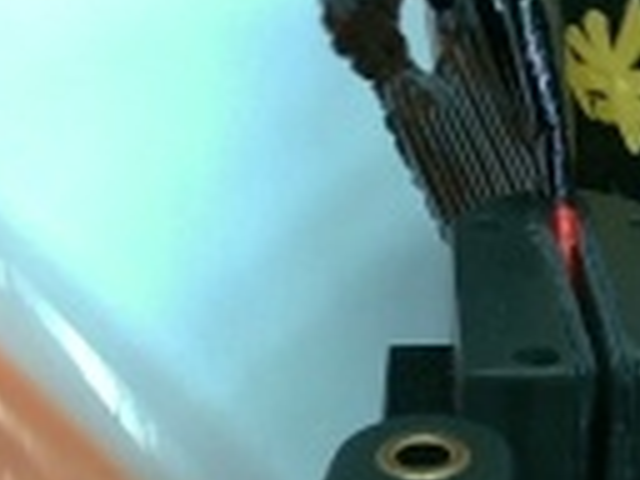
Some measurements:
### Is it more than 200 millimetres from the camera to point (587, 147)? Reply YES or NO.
NO

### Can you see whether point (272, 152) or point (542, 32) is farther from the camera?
point (272, 152)

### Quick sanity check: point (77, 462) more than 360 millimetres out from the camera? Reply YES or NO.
NO

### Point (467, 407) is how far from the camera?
82 millimetres

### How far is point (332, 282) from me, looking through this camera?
183 millimetres

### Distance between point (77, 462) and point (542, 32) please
93 millimetres

